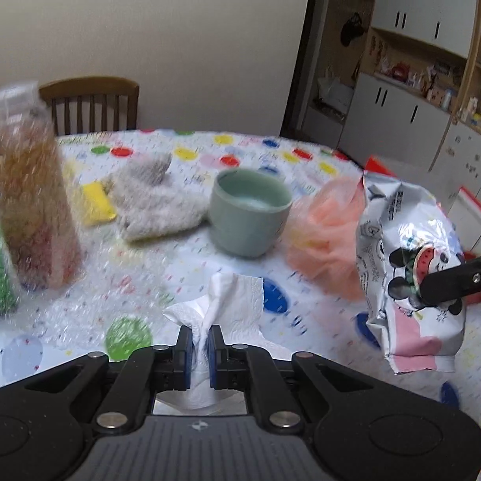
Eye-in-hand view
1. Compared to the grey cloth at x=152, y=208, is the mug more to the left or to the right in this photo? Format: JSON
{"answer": "right"}
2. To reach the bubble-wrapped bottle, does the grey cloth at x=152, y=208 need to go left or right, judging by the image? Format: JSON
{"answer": "left"}
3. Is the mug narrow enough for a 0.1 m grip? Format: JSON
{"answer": true}
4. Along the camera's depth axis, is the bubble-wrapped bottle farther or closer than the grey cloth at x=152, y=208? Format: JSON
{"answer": "closer"}
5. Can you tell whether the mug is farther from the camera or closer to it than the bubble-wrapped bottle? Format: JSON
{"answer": "farther"}
